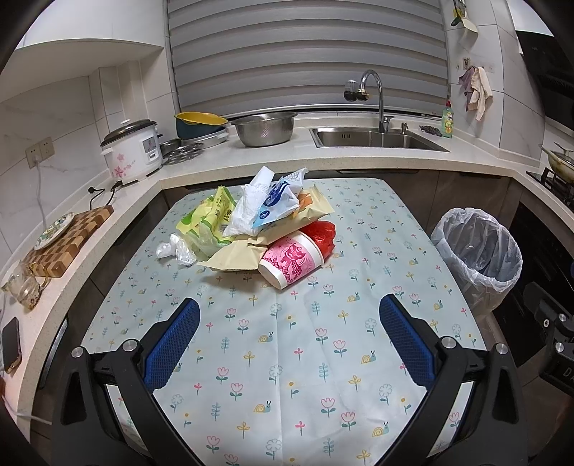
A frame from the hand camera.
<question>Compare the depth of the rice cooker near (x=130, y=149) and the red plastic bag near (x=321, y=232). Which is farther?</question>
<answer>The rice cooker.</answer>
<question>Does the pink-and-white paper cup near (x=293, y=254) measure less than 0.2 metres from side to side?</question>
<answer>Yes.</answer>
